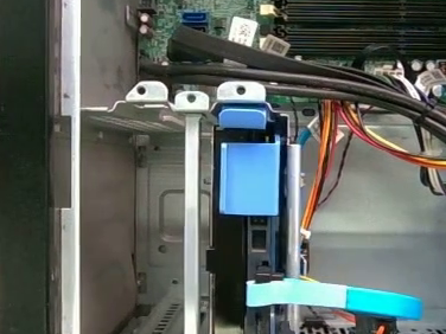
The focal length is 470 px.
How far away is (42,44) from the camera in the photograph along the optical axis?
15.9cm

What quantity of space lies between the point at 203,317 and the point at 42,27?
118mm

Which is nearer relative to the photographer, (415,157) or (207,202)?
(207,202)

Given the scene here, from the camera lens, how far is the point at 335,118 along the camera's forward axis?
0.819 ft

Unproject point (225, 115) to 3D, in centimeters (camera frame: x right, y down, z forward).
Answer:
(0.1, -1.8, 16.6)

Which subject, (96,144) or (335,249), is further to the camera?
(335,249)

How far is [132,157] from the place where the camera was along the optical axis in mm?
319

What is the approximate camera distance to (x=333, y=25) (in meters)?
0.300

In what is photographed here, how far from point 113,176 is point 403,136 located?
19.4 centimetres

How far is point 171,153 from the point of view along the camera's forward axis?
12.94 inches

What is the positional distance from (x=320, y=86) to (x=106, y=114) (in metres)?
0.110

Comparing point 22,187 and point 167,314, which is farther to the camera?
point 167,314

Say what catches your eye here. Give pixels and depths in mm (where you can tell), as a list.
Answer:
- light blue data cable (332, 298)
- disk (243, 242): 174 mm

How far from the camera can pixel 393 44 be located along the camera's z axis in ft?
0.963

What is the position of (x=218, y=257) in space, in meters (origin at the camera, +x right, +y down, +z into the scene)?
(-0.001, 0.034, 0.175)

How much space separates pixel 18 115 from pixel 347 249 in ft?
0.767

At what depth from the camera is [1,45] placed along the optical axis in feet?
0.526

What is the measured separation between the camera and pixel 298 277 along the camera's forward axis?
179 mm
